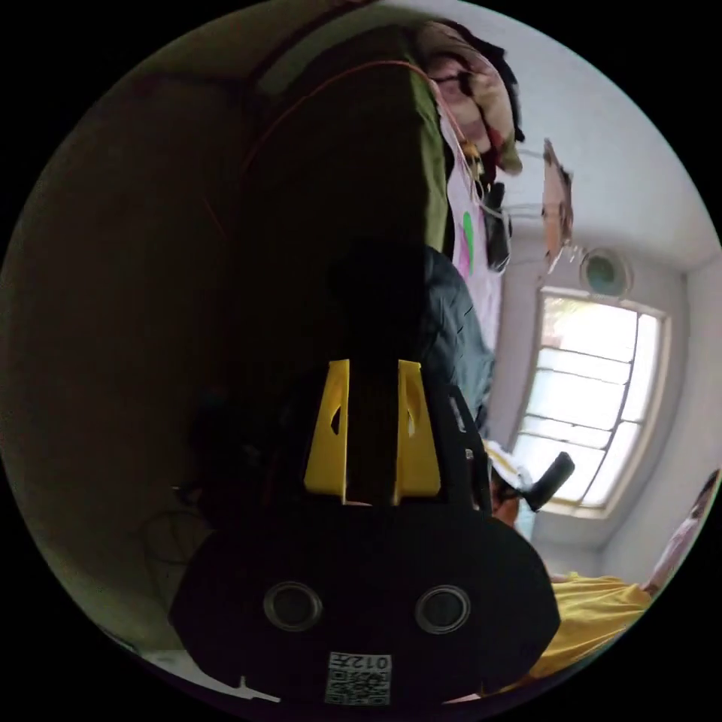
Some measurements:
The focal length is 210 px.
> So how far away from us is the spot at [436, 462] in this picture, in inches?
about 2.7 inches
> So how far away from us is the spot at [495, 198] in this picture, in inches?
about 29.2 inches
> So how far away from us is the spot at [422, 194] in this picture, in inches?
about 9.6 inches
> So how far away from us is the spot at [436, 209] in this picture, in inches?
about 10.7 inches
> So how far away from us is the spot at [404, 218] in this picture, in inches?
about 10.3 inches
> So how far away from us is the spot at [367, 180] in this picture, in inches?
about 10.4 inches
